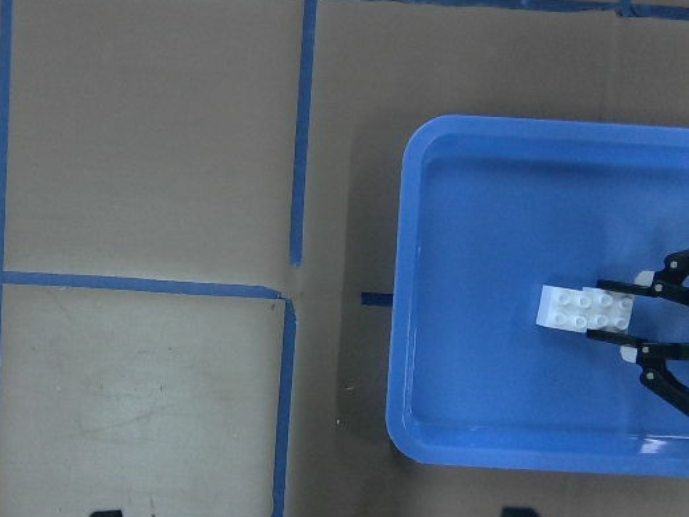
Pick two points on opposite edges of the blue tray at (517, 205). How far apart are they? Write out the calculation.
Real size ≈ 26.4 cm
Opposite edges: (536, 467), (553, 121)
Size in the image = √((553 - 536)² + (467 - 121)²) = 346 px
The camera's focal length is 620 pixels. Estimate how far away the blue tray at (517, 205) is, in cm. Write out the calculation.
Distance from the camera = focal length · real size / size in the image = 620 · 26.4 / 346 = 47.3 cm
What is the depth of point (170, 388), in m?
0.508
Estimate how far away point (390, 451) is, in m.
0.509
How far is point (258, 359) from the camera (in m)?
0.505
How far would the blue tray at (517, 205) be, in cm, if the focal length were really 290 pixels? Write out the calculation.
Distance from the camera = focal length · real size / size in the image = 290 · 26.4 / 346 = 22.1 cm
